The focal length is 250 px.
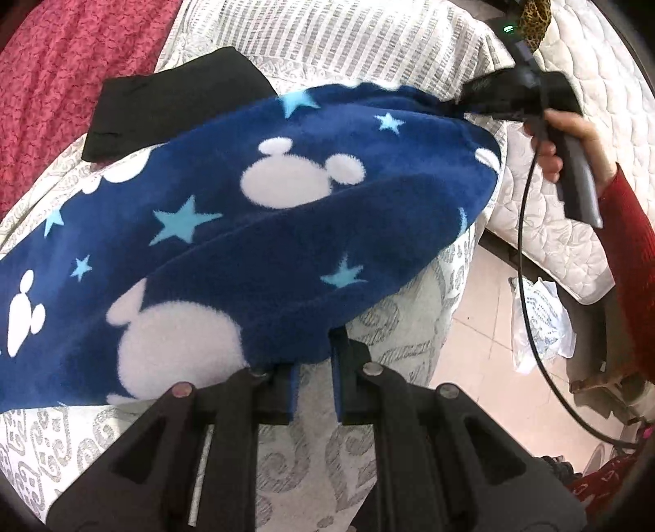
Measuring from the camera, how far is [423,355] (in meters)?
0.13

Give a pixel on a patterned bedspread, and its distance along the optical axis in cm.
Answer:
(336, 463), 9.0 cm

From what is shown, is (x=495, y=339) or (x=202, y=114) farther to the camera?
(x=495, y=339)

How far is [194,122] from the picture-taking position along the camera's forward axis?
0.25 m

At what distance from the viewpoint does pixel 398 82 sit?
0.998ft

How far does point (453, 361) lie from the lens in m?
0.60

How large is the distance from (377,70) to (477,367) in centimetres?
78.8

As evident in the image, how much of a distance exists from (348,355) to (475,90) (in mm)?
254

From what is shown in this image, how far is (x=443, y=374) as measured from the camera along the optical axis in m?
0.58

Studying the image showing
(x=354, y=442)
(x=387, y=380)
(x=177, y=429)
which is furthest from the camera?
(x=354, y=442)

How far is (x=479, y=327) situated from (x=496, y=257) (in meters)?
0.32

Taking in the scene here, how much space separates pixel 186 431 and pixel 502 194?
78.9cm

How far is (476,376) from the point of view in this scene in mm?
580

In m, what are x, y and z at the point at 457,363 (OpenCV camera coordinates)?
(0.404, 0.299, 0.600)

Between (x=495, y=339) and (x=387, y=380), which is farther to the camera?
(x=495, y=339)

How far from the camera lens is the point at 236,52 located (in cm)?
29.0

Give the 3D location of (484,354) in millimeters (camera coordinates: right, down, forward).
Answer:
(518, 294, 615)

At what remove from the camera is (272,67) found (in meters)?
0.34
